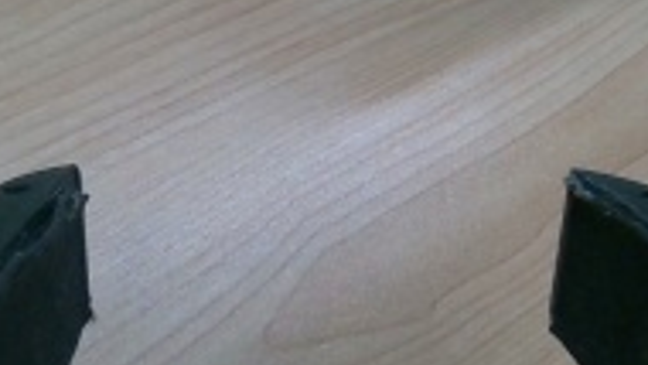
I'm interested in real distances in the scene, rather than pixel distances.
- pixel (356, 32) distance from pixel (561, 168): 2.4 in
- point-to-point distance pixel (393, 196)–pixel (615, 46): 3.3 in
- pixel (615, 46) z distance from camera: 8.1 in
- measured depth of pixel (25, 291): 2.9 in
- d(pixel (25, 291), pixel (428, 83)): 5.2 in
